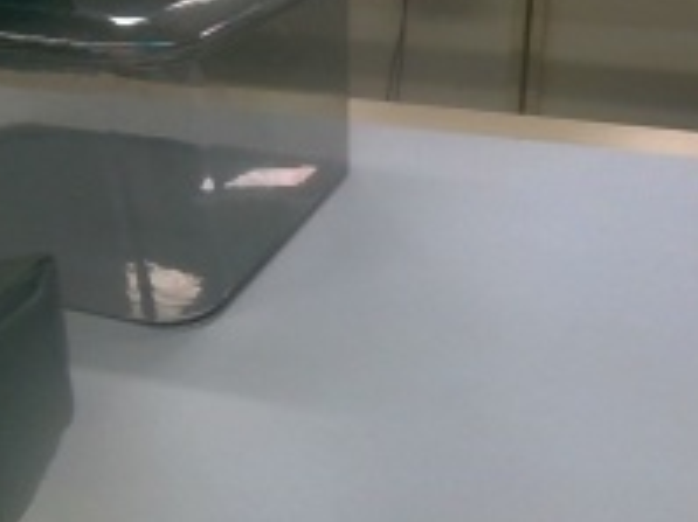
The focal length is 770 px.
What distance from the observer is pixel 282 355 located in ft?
0.836

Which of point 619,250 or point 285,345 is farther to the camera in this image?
point 619,250

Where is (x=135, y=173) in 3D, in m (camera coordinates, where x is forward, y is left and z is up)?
(0.241, 0.067, 0.028)

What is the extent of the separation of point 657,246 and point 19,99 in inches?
9.60

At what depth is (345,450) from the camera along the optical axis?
216 millimetres

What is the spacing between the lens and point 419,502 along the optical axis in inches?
7.84

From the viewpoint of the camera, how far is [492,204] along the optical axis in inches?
13.57

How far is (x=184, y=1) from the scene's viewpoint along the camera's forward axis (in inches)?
9.90

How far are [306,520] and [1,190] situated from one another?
0.156 m

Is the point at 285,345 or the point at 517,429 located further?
the point at 285,345

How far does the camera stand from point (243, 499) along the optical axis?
203 mm

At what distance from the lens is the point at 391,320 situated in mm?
270

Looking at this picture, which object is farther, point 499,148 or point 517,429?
point 499,148

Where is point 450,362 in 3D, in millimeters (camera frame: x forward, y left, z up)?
(248, -33, -33)

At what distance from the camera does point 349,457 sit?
21.4 cm

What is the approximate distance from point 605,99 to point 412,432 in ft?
4.590

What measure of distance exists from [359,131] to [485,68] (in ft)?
3.781

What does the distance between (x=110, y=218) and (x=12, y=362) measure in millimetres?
180

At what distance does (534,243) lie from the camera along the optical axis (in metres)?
0.314

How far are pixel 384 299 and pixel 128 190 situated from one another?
99mm

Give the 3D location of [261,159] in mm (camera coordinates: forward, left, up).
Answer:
(282, 32, 38)

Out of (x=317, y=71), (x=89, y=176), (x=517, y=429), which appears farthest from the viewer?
(x=317, y=71)

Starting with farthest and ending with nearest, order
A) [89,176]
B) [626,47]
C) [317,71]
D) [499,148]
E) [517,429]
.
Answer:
[626,47] → [499,148] → [317,71] → [89,176] → [517,429]
